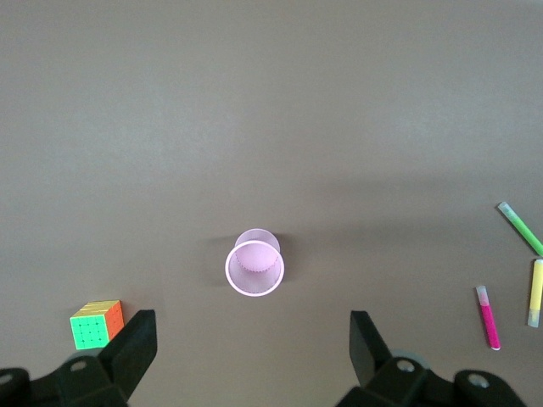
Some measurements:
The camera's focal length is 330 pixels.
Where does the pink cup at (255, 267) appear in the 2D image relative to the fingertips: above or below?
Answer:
In the 2D image, the pink cup at (255, 267) is above the fingertips.
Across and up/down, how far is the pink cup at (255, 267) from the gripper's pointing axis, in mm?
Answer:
Move the gripper 23 millimetres left and 84 millimetres down.
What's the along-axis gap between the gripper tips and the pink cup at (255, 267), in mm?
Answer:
Still 423 millimetres.
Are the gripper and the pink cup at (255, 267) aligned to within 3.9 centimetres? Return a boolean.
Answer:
False
